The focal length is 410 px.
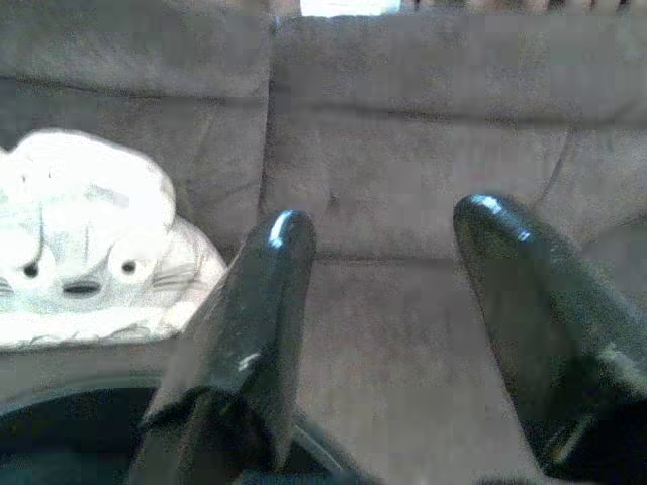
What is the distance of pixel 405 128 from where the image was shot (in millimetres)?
801

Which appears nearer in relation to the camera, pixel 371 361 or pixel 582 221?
pixel 371 361

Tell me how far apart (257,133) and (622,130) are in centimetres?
73.0

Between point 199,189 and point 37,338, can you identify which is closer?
point 37,338

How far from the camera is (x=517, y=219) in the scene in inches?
3.22

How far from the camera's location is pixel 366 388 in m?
0.556

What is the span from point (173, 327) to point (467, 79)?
2.243 ft

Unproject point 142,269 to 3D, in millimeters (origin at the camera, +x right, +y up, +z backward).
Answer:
(-243, -46, -533)

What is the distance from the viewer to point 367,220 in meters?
0.813

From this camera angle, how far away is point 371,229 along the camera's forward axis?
2.678ft

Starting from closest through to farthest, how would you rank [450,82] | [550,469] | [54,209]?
[550,469] → [54,209] → [450,82]

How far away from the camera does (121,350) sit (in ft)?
1.887

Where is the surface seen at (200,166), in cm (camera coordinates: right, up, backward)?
(-24.6, 13.3, -79.4)

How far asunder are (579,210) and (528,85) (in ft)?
0.899

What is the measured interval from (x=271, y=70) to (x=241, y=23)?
0.102m

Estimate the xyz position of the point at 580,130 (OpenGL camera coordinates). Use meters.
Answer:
(0.509, 0.207, -0.813)

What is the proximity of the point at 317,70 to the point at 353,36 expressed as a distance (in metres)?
0.091

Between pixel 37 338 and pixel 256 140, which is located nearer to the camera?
pixel 37 338

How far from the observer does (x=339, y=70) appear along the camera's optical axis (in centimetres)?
78.5

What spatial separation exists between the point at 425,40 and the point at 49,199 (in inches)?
26.88

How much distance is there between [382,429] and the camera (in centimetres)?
51.1

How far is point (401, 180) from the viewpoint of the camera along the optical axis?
803 millimetres

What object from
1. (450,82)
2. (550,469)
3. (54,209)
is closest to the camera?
(550,469)
